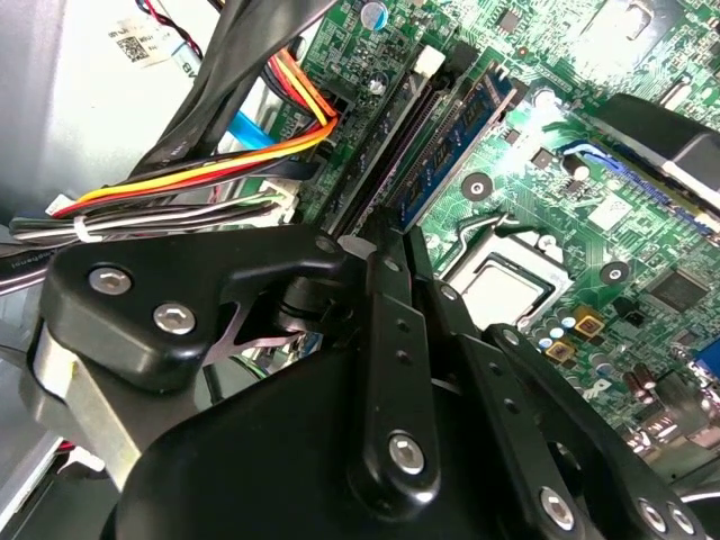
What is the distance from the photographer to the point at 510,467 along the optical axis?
71 mm

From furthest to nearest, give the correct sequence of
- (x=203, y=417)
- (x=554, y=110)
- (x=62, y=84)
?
(x=62, y=84) > (x=554, y=110) > (x=203, y=417)

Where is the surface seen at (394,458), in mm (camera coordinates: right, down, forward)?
(5, 27, 63)

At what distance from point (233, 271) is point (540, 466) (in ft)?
0.220

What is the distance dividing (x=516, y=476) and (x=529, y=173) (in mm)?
130

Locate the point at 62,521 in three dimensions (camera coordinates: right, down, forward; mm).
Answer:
(-144, 124, 215)

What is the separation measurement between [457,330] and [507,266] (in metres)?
0.087

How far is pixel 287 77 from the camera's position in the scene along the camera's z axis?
0.390 ft

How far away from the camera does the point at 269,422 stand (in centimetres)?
6.8

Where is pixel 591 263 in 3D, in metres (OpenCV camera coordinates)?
(0.100, -0.001, 0.191)

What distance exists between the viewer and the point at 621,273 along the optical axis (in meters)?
0.192

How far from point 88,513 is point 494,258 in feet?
0.775

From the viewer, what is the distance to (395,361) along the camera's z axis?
0.084 meters

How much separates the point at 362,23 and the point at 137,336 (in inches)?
4.84

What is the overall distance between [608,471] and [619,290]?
0.132 metres

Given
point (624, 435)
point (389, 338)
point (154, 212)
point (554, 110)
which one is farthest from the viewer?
point (624, 435)

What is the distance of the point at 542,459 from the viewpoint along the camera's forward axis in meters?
0.075

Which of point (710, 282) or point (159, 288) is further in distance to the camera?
point (710, 282)

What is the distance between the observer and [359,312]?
0.349 ft

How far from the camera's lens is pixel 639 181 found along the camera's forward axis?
0.527ft

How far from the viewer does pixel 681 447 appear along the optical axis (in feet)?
0.742

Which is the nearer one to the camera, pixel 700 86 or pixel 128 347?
pixel 128 347

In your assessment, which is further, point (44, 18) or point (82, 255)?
point (44, 18)
